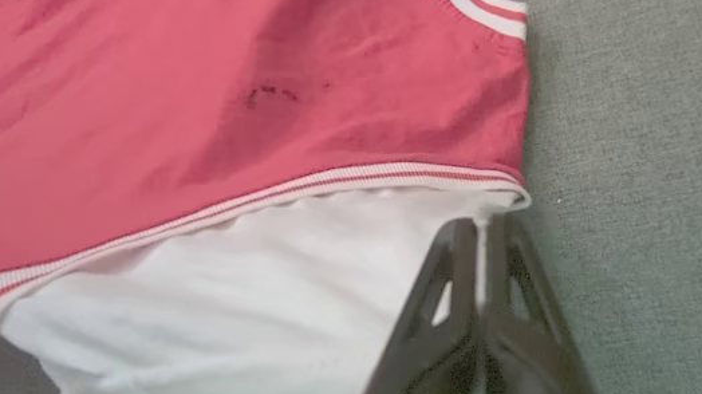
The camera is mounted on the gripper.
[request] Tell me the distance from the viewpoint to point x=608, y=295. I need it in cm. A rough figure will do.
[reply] 20 cm.
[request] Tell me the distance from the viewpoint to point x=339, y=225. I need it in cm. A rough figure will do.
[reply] 19 cm.
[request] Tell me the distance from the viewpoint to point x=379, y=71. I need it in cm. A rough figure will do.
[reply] 26 cm.
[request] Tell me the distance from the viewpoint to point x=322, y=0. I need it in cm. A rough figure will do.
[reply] 29 cm.
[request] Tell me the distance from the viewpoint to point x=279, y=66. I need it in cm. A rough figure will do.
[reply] 27 cm.
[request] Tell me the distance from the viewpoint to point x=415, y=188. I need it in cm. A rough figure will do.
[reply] 20 cm.
